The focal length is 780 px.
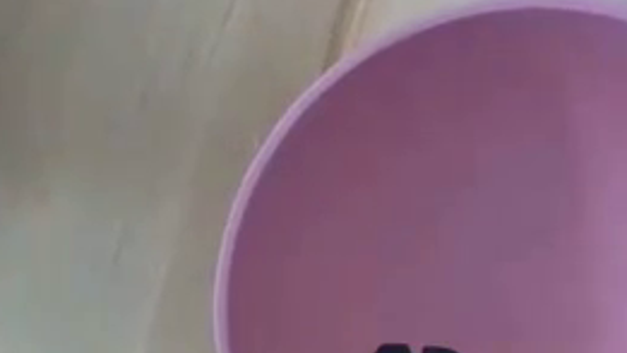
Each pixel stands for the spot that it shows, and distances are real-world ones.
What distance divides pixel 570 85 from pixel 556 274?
0.064 metres

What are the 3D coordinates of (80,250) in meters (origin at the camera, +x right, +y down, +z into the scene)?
(-0.078, 0.025, 0.263)

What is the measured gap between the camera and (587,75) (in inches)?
8.19

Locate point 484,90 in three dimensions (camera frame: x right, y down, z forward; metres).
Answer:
(0.049, -0.024, 0.222)

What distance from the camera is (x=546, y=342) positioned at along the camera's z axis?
24.8 cm

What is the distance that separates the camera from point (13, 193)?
264mm

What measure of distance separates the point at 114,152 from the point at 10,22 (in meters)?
0.053

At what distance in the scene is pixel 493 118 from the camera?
23.8 cm

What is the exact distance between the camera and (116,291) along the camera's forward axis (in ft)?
0.863

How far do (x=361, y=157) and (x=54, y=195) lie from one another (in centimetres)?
11.1

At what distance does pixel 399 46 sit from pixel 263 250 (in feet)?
0.194

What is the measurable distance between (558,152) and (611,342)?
0.065m

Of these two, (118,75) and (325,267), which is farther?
(118,75)

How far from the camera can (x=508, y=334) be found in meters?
0.249

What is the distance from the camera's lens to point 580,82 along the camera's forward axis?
0.707 feet

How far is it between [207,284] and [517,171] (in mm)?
108

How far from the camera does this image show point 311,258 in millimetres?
213

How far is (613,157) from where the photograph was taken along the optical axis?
24.0cm

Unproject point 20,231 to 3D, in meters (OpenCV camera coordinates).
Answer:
(-0.098, 0.019, 0.265)
